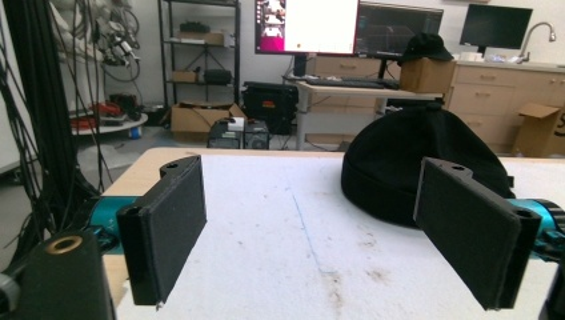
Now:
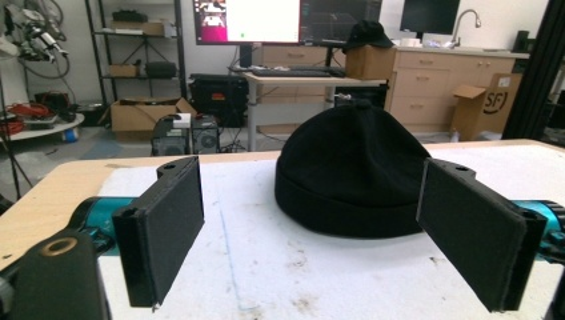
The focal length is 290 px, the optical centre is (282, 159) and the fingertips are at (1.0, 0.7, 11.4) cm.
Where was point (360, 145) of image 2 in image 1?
[429, 143]
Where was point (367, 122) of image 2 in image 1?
[437, 122]
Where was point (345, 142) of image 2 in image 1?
[414, 140]
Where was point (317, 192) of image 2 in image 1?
[387, 183]
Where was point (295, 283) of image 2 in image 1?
[367, 258]
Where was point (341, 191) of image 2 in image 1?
[410, 183]
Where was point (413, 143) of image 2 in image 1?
[481, 146]
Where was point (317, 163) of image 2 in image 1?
[386, 158]
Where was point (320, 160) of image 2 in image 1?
[388, 156]
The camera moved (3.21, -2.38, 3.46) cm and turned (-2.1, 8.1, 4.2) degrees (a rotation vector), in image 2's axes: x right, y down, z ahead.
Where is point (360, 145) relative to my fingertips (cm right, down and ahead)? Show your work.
Same point in image 1: (429, 143)
Lens distortion: small
Corrected for the turn = (429, 143) rotated by (2.1, -8.1, -4.2) degrees = (379, 125)
Shift in y = 125 - 145 = -20 px
Pixels from centre = 125 - 159 = -34 px
Depth = (focal length × move down - pixels from centre × move ahead) / shift = (290 × (-2.38) - (-34) × 3.46) / (-20) = (-690.2 - (-117.64)) / (-20) = -572.56 / (-20) = 28.6 cm
Right of the camera = (x - centre x) × depth / focal length = (360 - 282) × 28.6 / 290 = 7.7 cm
Down from the camera = (y - centre y) × depth / focal length = (145 - 159) × 28.6 / 290 = -1.4 cm
From the fingertips = (right, down, depth) - fingertips = (7.7, -1.4, 28.6) - (1.0, 0.7, 11.4) = (6.7, -2.1, 17.2) cm
Between the fingers? no
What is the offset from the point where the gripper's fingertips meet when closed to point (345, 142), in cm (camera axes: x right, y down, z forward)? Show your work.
Same point in image 1: (414, 140)
Lens distortion: small
Corrected for the turn = (414, 140) rotated by (2.1, -8.1, -4.2) degrees = (366, 123)
Shift in x = 366 - 345 = 21 px
Pixels from centre = 366 - 282 = 84 px
Depth = (focal length × move right - pixels from centre × move ahead) / shift = (290 × 3.21 - 84 × 3.46) / 21 = (930.9 - 290.64) / 21 = 640.26 / 21 = 30.5 cm
Right of the camera = (x - centre x) × depth / focal length = (345 - 282) × 30.5 / 290 = 6.6 cm
Down from the camera = (y - centre y) × depth / focal length = (142 - 159) × 30.5 / 290 = -1.8 cm
From the fingertips = (right, down, depth) - fingertips = (6.6, -1.8, 30.5) - (1.0, 0.7, 11.4) = (5.6, -2.5, 19.1) cm
Between the fingers? no
